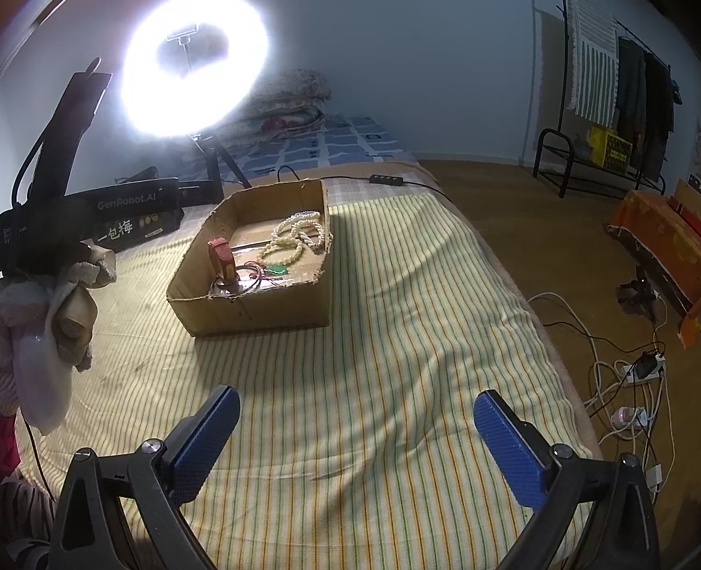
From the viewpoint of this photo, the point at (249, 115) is 1026mm away.
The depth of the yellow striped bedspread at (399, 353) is 248mm.
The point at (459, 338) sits 256mm from the camera.
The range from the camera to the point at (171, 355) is 267mm.
